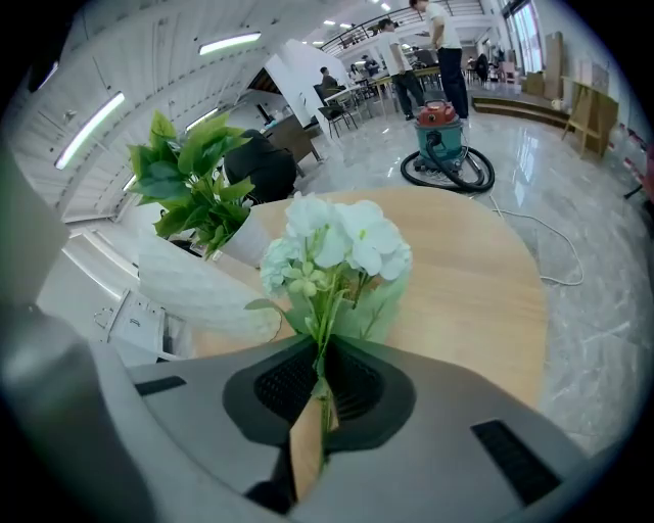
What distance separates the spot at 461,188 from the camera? about 26.9 in
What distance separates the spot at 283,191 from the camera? about 59.2 in
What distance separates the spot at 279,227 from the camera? about 15.3 in
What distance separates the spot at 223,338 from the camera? about 10.2 in
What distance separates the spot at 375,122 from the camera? about 89.1 in
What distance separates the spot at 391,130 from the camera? about 66.6 in
